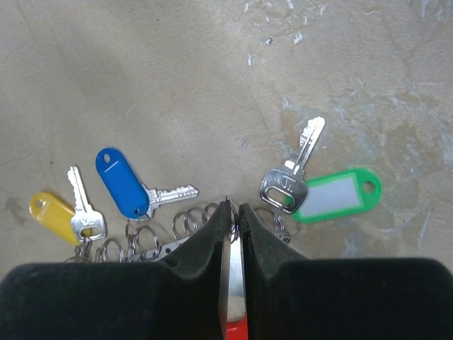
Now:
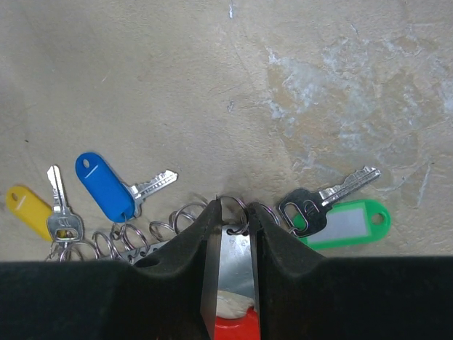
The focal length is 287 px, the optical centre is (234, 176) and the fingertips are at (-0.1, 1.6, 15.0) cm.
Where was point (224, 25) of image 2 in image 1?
[242, 71]
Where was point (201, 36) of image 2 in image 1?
[221, 80]
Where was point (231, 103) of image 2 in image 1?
[245, 141]
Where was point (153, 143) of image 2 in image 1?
[170, 173]
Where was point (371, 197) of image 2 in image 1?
[373, 237]
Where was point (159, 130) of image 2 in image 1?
[176, 162]
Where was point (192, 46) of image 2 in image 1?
[212, 88]
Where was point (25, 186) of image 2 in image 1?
[49, 191]
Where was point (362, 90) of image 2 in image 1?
[368, 138]
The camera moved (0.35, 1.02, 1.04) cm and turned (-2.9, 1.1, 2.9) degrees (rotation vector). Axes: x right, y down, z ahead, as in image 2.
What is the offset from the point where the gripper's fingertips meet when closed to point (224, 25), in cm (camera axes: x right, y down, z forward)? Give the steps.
In image 1: (242, 71)
Lens distortion: small
Without the rotation = (242, 71) rotated by (2.9, -1.1, -2.9) degrees = (231, 54)
Shift in y = 54 − 25 = 29 px
Pixels from centre = 54 − 176 = -122 px
Depth = (focal length × move down − pixels from centre × move ahead) / shift = (287 × 1.02 − (-122) × 1.04) / 29 = (292.74 − (-126.88)) / 29 = 419.62 / 29 = 14.5 cm
Right of the camera = (x − centre x) × depth / focal length = (224 − 234) × 14.5 / 287 = -0.5 cm
Down from the camera = (y − centre y) × depth / focal length = (25 − 176) × 14.5 / 287 = -7.6 cm
From the fingertips = (right, down, depth) − fingertips = (-0.5, -7.6, 14.5) − (-0.1, 1.6, 15.0) = (-0.4, -9.2, -0.5) cm
Would the fingertips close on that exact spot? no
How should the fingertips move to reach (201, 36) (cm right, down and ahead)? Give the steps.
In image 1: (221, 80)
Lens distortion: small
Without the rotation = (221, 80) rotated by (2.9, -1.1, -2.9) degrees = (210, 64)
Shift in y = 64 − 36 = 28 px
Pixels from centre = 64 − 176 = -112 px
Depth = (focal length × move down − pixels from centre × move ahead) / shift = (287 × 1.02 − (-112) × 1.04) / 28 = (292.74 − (-116.48)) / 28 = 409.22 / 28 = 14.6 cm
Right of the camera = (x − centre x) × depth / focal length = (201 − 234) × 14.6 / 287 = -1.7 cm
Down from the camera = (y − centre y) × depth / focal length = (36 − 176) × 14.6 / 287 = -7.1 cm
From the fingertips = (right, down, depth) − fingertips = (-1.7, -7.1, 14.6) − (-0.1, 1.6, 15.0) = (-1.6, -8.7, -0.4) cm
Would the fingertips close on that exact spot? no
